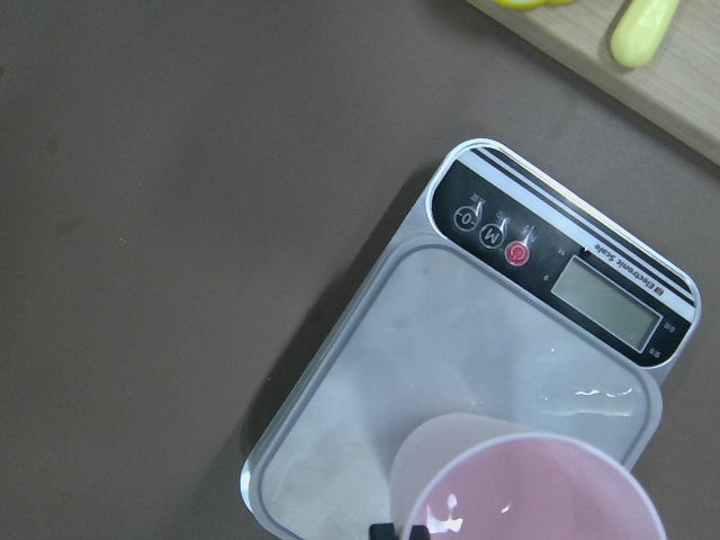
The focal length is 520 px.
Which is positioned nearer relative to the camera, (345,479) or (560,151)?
(345,479)

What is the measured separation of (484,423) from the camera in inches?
8.38

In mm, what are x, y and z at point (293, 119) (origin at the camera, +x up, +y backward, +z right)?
(75, -257, -33)

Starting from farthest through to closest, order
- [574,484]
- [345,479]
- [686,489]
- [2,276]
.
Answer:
[686,489]
[2,276]
[345,479]
[574,484]

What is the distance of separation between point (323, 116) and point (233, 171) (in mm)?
52

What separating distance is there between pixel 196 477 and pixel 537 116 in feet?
0.81

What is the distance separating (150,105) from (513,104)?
17.9 centimetres

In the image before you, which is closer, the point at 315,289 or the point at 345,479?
the point at 345,479

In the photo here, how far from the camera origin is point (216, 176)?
25.4cm

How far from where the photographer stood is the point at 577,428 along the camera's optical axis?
231 mm

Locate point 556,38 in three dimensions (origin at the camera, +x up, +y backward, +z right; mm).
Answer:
(113, -252, 94)

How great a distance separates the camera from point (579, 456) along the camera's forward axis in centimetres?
19.7

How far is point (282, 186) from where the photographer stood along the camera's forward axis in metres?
0.26

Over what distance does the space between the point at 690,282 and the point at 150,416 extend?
269 mm

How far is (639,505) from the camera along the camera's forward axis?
0.577 ft

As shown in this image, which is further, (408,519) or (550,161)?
(550,161)

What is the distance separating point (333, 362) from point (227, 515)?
0.339ft

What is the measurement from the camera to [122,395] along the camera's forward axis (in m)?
0.25

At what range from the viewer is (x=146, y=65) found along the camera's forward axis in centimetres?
25.0

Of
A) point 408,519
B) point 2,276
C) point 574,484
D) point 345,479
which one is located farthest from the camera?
point 2,276

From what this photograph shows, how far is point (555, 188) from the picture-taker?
0.809ft

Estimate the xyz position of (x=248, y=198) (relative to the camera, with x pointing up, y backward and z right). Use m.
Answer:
(0.036, -0.256, -0.055)

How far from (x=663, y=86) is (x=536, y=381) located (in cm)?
15.9
